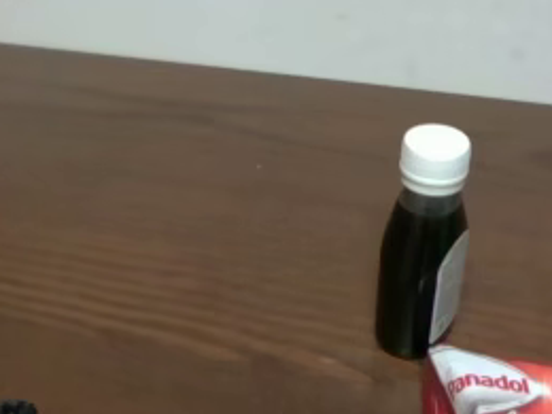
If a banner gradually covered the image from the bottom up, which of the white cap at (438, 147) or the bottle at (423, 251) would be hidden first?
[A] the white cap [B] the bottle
[B]

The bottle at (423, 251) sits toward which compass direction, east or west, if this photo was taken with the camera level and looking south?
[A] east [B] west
[B]

